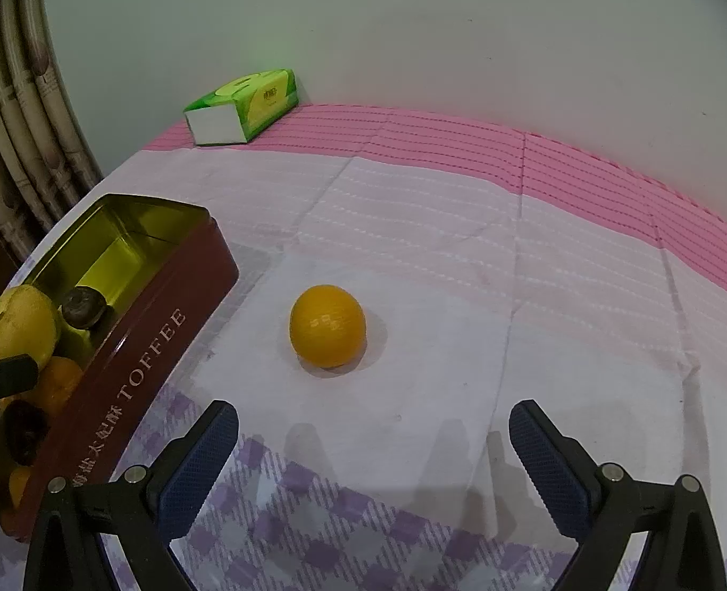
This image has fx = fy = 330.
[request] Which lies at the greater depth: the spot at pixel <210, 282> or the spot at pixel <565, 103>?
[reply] spot at pixel <565, 103>
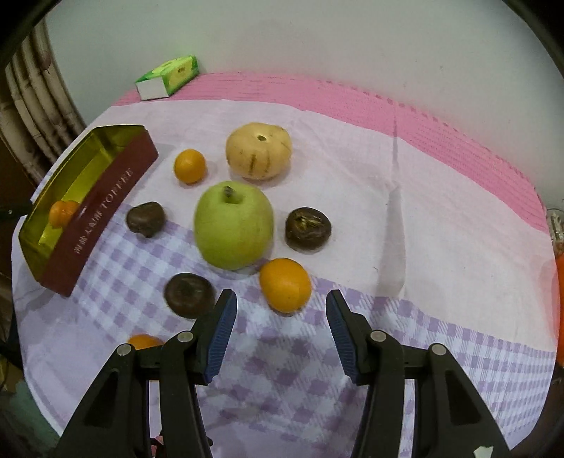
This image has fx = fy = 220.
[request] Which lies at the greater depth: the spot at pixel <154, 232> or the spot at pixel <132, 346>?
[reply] spot at pixel <154, 232>
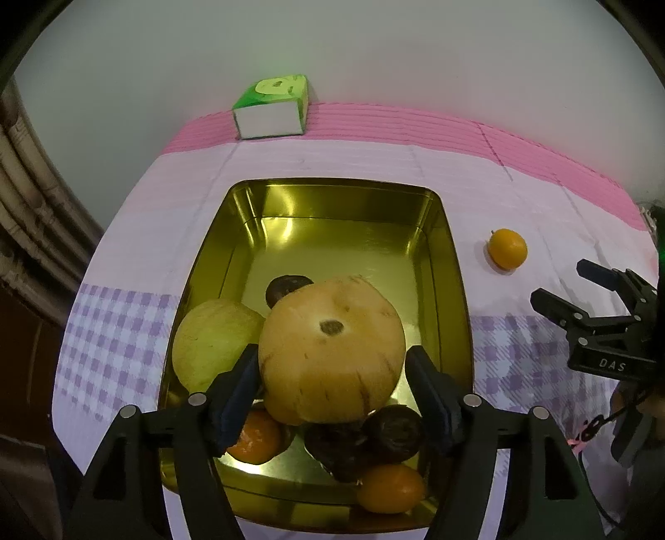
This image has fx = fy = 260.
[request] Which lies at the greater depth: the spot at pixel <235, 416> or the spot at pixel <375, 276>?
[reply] spot at pixel <375, 276>
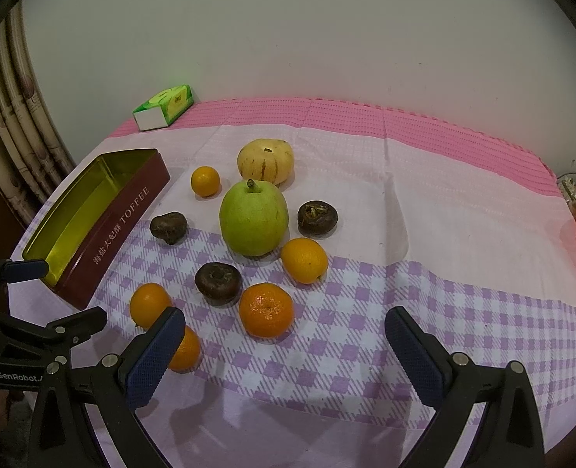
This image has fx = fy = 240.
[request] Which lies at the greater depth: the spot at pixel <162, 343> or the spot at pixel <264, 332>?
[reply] spot at pixel <264, 332>
